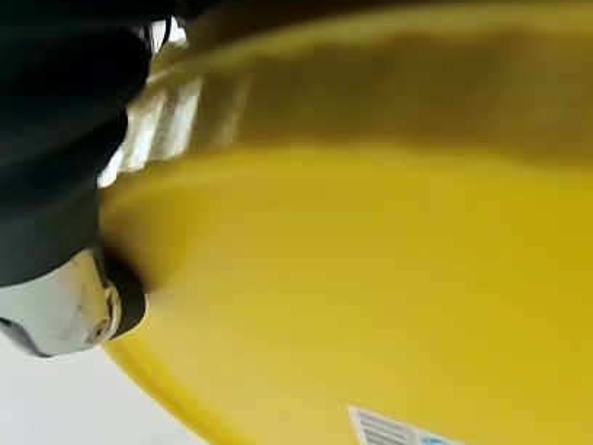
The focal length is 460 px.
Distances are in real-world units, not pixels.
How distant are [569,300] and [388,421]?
7.6cm

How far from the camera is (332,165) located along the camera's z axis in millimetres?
62

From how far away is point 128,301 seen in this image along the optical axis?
4.40 inches

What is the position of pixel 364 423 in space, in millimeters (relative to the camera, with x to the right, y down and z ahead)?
(19, 58, 135)

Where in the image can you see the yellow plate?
(425, 319)

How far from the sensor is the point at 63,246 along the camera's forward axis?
2.90 inches

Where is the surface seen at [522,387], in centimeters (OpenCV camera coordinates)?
(4.4, 3.2, 9.4)

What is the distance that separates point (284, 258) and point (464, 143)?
45 millimetres

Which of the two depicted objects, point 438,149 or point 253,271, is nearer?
point 438,149

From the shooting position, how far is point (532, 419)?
4.04 inches

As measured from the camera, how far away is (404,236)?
0.07 metres

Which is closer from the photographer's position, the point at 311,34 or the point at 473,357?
the point at 311,34

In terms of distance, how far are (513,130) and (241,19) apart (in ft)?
0.14

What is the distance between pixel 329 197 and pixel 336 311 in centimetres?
3.7

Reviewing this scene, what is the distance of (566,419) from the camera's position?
0.10 meters

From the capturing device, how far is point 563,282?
0.07 metres

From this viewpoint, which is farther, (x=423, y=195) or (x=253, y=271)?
(x=253, y=271)

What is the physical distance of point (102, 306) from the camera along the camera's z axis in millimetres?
97
